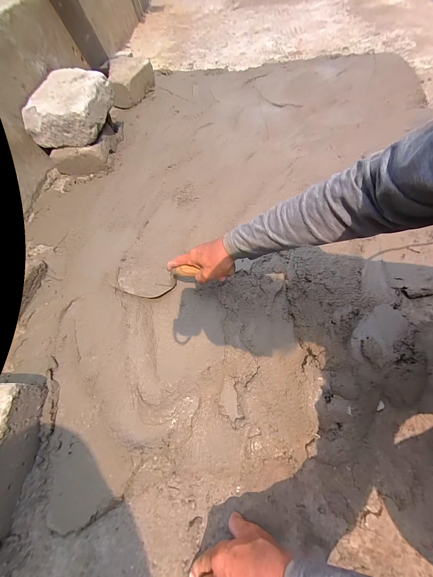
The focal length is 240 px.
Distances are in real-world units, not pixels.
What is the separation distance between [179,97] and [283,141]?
1.883ft

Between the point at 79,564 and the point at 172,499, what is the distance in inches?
5.49

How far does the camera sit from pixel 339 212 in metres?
0.310

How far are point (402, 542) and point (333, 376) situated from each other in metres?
0.223

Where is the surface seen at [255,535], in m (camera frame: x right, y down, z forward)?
(0.049, 0.310, 0.306)

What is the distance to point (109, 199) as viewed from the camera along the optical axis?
0.733 m

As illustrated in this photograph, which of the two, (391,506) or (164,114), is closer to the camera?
(391,506)

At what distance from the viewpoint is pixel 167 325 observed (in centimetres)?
50.6

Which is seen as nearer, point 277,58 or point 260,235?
point 260,235

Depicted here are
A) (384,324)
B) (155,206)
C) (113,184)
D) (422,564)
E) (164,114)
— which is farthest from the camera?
(164,114)

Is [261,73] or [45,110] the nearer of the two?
[45,110]

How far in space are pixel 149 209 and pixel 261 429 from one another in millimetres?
598

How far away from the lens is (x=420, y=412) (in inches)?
16.47

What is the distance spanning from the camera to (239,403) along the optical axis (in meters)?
0.424

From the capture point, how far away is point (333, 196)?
30.3 cm

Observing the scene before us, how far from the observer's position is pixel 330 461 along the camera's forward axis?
394 millimetres

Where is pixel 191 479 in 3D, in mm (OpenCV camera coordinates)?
(-39, 305, 391)

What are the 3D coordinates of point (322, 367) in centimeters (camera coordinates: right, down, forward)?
(19.0, 14.2, 43.7)

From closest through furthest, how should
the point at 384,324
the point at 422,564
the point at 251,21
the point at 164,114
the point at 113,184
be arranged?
the point at 422,564 < the point at 384,324 < the point at 113,184 < the point at 164,114 < the point at 251,21

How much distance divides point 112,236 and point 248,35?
172.8 cm

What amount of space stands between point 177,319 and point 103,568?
376mm

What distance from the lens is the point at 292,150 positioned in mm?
795

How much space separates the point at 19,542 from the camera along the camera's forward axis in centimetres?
34.9
